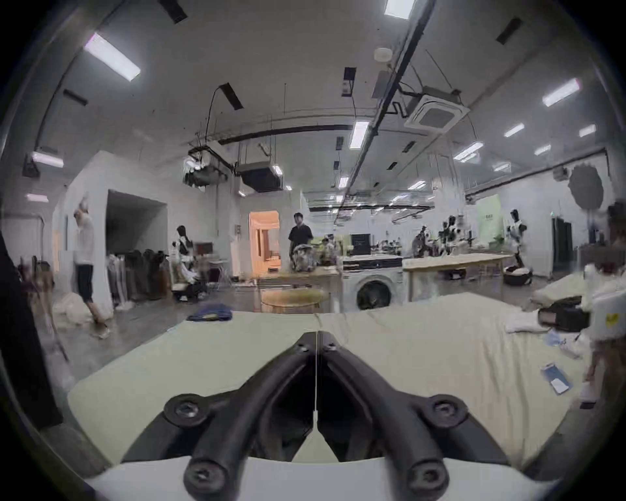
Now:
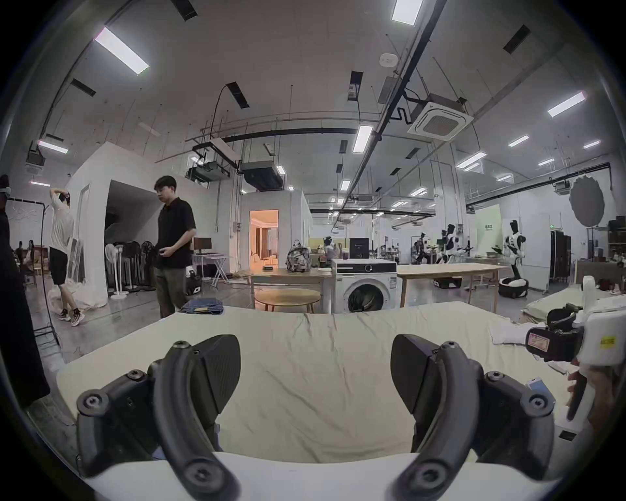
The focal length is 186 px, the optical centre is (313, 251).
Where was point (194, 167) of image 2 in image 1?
[191, 172]
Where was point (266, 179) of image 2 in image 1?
[264, 180]
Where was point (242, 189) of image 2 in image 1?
[240, 191]
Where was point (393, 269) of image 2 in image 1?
[399, 264]
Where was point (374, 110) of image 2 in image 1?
[369, 105]
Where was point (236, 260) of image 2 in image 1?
[239, 263]
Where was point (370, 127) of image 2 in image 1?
[366, 123]
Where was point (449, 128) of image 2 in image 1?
[445, 120]
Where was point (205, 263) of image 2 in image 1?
[208, 268]
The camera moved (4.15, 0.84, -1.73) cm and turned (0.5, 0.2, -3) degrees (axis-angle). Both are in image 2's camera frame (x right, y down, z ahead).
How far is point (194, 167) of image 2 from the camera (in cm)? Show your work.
Same point in image 1: (191, 172)
Lens distortion: too large to triangulate
Depth ≈ 487.3 cm
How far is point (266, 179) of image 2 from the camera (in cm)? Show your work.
Same point in image 1: (264, 180)
Lens distortion: small
Without the rotation = (264, 180) rotated by (-0.5, -0.2, 3) degrees = (267, 179)
Disparity in x = 267 - 266 = 1 px, too small to triangulate
Depth ≈ 574.1 cm
